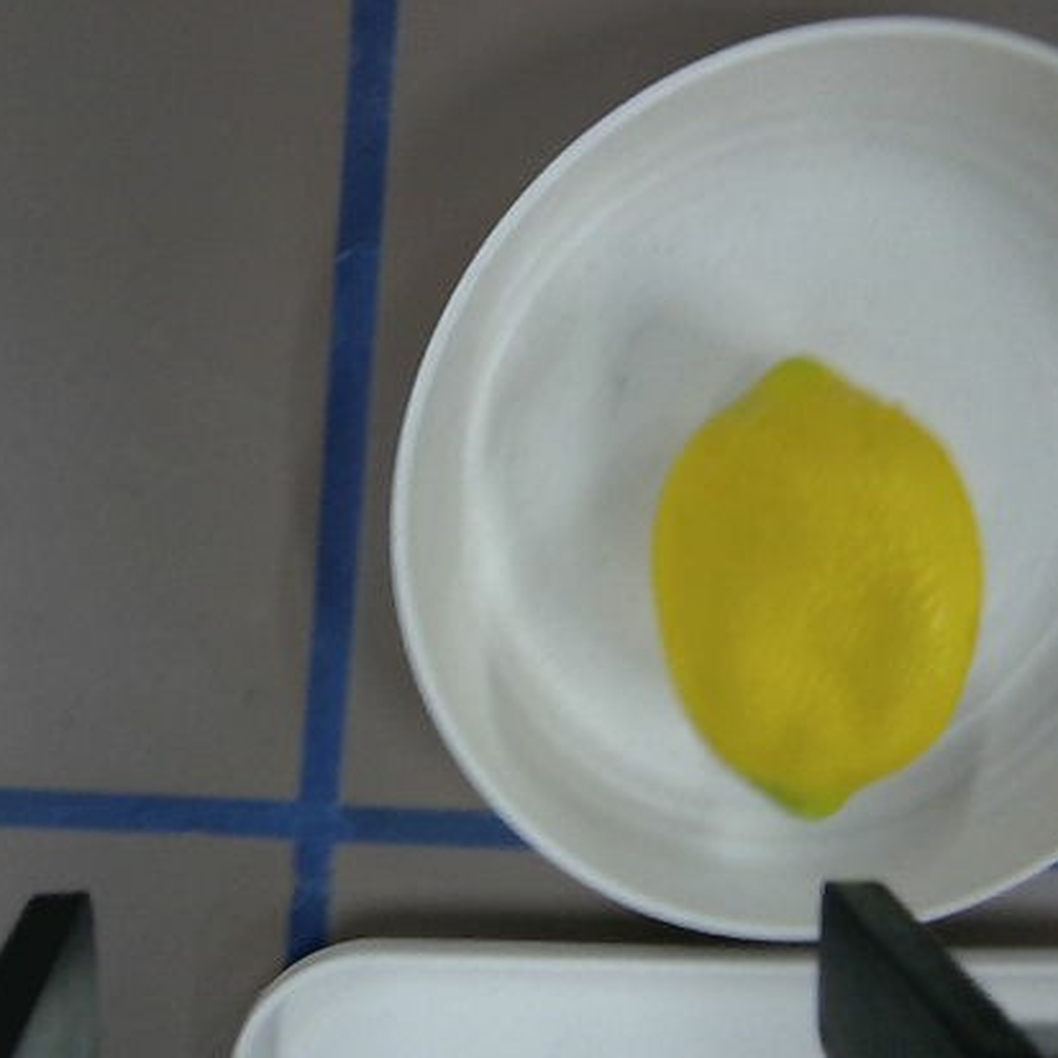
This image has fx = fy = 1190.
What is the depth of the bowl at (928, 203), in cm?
26.3
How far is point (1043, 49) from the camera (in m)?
0.24
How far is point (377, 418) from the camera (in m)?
0.27
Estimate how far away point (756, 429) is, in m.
0.23
